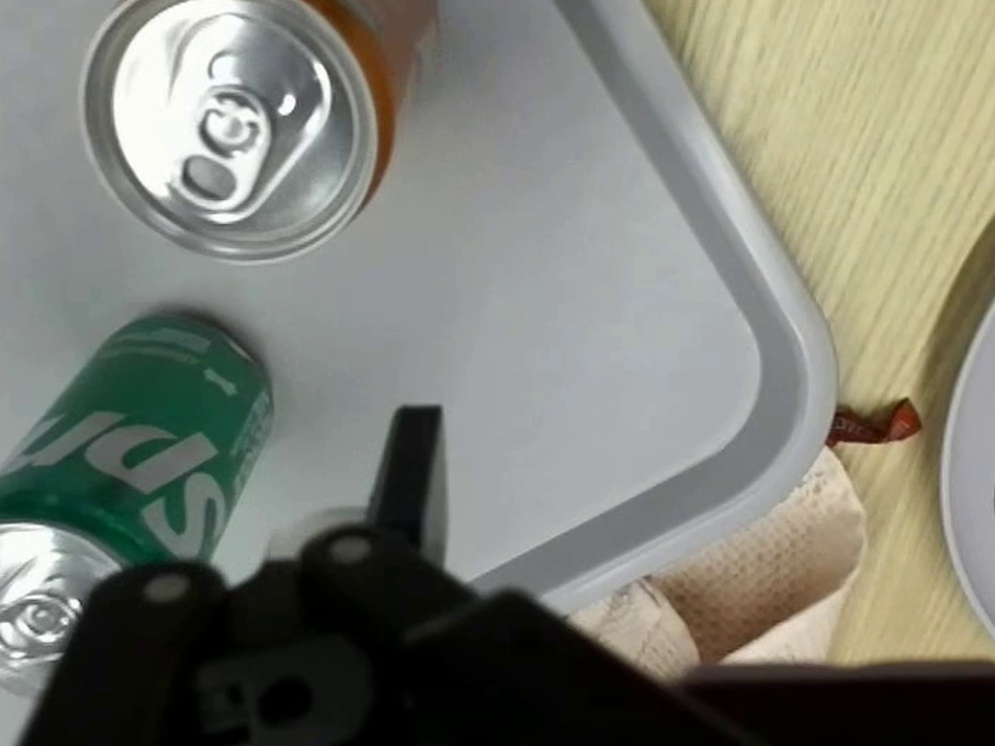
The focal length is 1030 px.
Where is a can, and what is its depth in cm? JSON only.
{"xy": [265, 47], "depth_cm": 18.0}
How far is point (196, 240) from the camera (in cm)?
19.6
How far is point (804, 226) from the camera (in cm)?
30.9
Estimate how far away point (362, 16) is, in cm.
19.2
